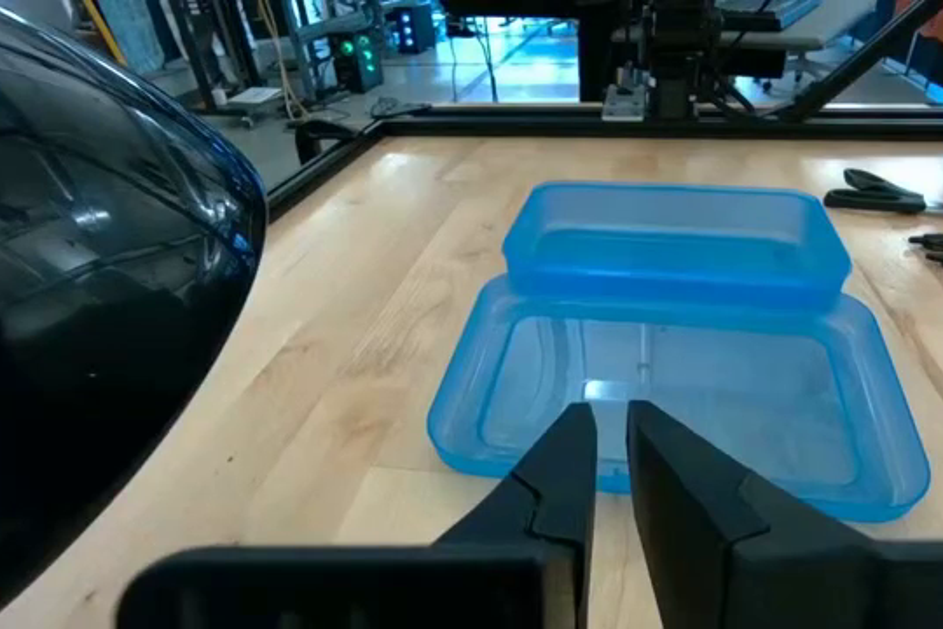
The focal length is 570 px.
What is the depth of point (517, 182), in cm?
57.3
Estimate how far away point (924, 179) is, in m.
0.547
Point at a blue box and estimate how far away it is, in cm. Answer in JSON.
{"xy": [669, 303], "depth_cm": 34.4}
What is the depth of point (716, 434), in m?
0.277
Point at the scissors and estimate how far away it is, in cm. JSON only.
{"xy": [874, 194], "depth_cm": 49.7}
